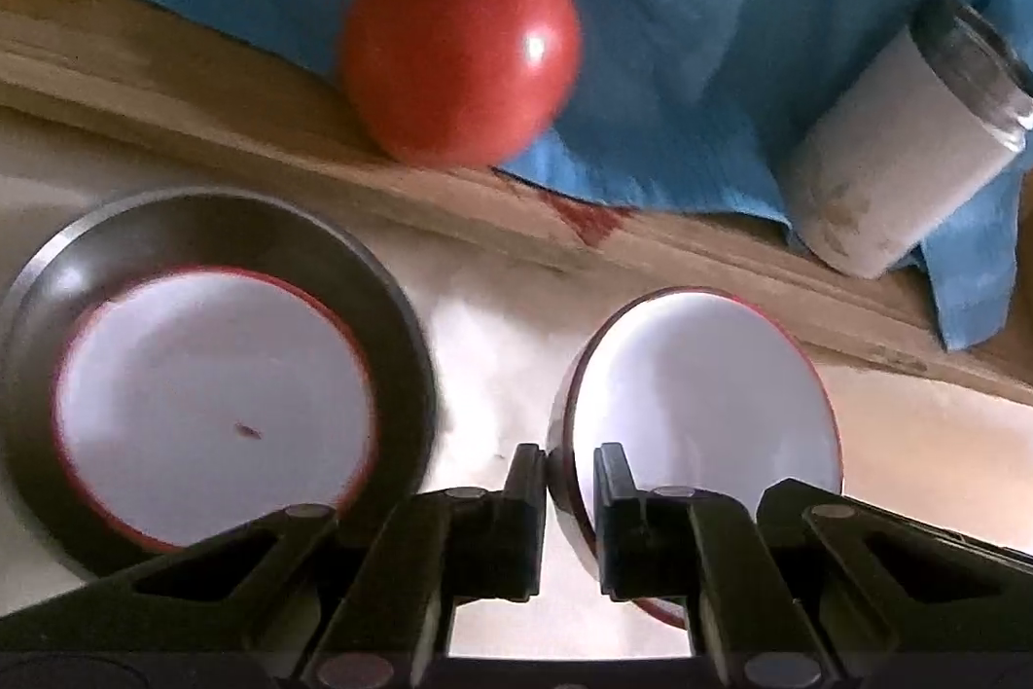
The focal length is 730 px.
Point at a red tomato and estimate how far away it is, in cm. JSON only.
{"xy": [459, 50], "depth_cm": 18.1}
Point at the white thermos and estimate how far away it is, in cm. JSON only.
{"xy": [902, 147], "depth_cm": 24.1}
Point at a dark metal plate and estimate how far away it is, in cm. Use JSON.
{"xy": [27, 337], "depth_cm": 15.2}
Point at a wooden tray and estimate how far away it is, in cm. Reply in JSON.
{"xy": [172, 94], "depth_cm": 19.2}
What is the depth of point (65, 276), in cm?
16.6
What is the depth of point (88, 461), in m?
0.151
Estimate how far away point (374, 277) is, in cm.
21.0
